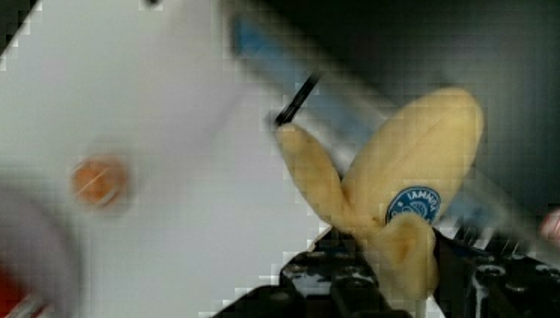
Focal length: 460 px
Does the point at [557, 300] sit beyond the 7.5 centimetres mark from the camera? Reply YES or NO.
Answer: YES
Does the point at [523, 296] sit beyond the 5 centimetres mark from the camera? Reply YES or NO.
Answer: YES
Does the point at [288, 294] sit beyond the 6 centimetres mark from the camera? Reply YES or NO.
Answer: YES
Does the point at [228, 297] sit beyond the 22 centimetres mark from the camera? Reply YES or NO.
Answer: YES
Does the point at [470, 303] sit beyond the 20 centimetres mark from the camera? Reply YES or NO.
Answer: NO
Does the point at [431, 262] sit beyond the 30 centimetres mark from the camera? Reply YES or NO.
Answer: NO
The point at [554, 317] is how far from the camera? Round it. Spell it out.
Answer: nine centimetres
